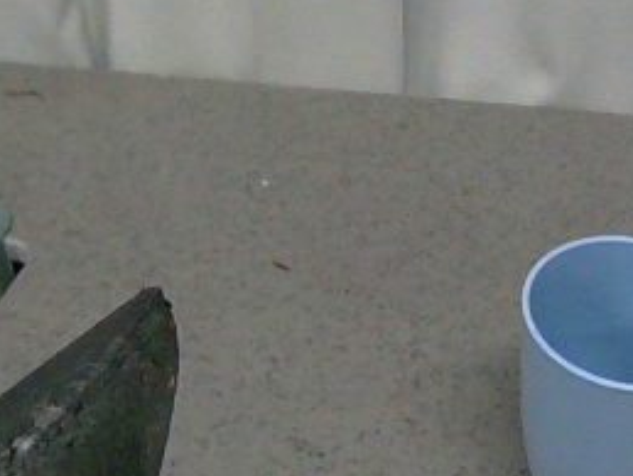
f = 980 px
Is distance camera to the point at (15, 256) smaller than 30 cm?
Nope
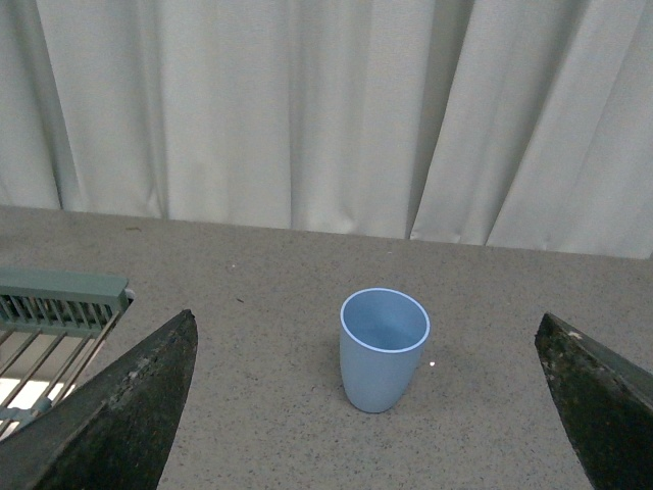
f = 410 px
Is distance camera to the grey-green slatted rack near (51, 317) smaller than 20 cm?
Nope
